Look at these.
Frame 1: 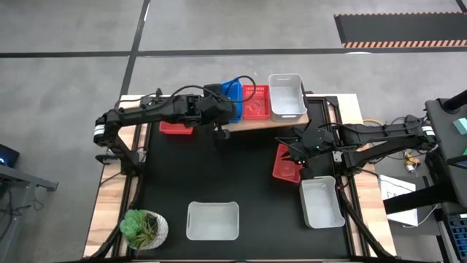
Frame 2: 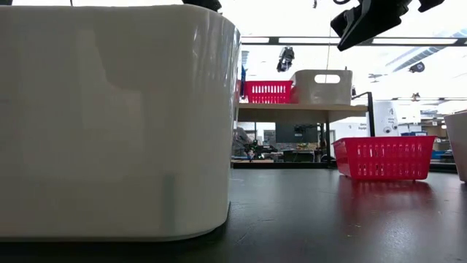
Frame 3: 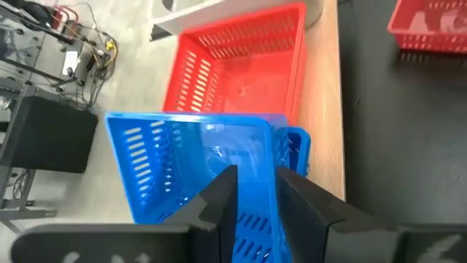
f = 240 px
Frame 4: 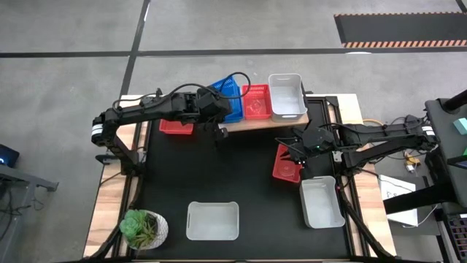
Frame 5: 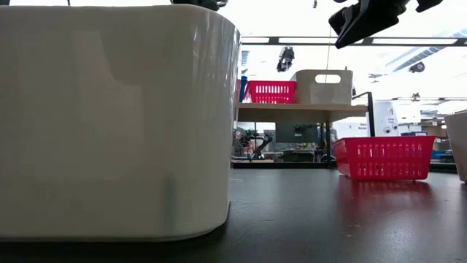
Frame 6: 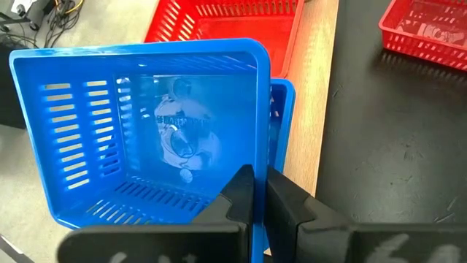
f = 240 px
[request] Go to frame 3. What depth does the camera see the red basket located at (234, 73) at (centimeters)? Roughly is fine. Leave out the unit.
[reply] 31
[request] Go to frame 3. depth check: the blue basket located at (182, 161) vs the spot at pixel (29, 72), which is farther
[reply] spot at pixel (29, 72)
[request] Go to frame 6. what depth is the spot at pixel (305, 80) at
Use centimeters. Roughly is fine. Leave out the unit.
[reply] 22
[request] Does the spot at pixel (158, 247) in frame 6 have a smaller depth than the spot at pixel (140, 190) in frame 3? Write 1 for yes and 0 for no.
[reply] 1
